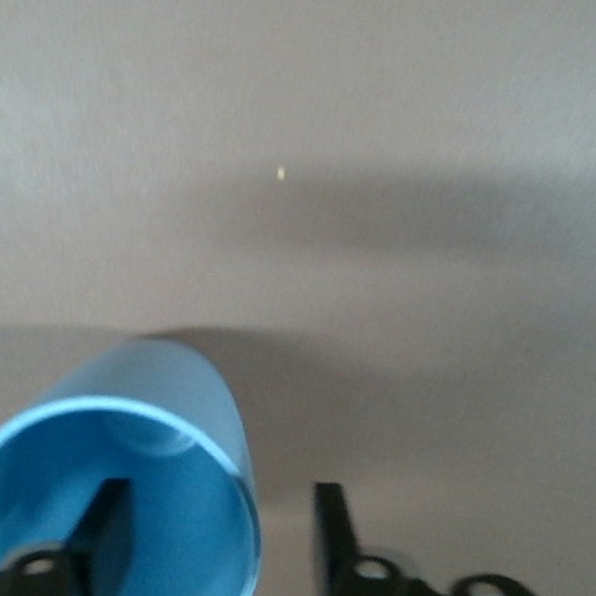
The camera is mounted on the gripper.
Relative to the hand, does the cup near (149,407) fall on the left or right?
Left!
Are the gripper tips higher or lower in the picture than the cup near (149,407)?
Lower
